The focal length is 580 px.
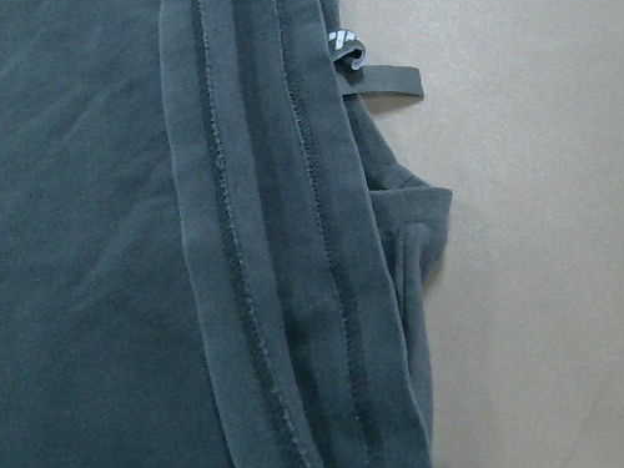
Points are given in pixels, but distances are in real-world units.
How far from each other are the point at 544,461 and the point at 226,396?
0.338 feet

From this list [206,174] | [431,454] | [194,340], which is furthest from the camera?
[206,174]

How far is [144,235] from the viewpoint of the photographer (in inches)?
8.97

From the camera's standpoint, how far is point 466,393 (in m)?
0.195

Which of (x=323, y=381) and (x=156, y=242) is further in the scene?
(x=156, y=242)

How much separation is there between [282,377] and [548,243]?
108 millimetres

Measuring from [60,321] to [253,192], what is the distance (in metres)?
0.087

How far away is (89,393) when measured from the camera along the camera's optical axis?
0.206m

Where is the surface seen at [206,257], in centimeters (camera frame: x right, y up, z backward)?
(-3.9, -0.9, -21.4)

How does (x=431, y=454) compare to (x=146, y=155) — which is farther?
(x=146, y=155)

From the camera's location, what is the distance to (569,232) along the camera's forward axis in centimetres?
21.3

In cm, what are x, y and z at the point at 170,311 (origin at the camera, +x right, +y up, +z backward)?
(-5.2, -2.8, -21.3)

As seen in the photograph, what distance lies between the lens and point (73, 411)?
20.4cm

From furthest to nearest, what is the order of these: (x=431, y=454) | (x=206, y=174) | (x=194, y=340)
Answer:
(x=206, y=174) > (x=194, y=340) > (x=431, y=454)

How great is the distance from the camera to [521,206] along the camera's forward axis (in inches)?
8.63

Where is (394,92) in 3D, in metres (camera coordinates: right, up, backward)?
(0.036, 0.061, -0.245)

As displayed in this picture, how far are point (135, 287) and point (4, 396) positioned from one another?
59mm

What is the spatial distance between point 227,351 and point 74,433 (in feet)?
0.197

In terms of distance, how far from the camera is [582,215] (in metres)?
0.215

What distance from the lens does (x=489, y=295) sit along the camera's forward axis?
20.7 cm

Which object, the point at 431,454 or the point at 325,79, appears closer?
the point at 431,454

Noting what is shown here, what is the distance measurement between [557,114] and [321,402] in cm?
14.8

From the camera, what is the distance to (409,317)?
0.643 ft
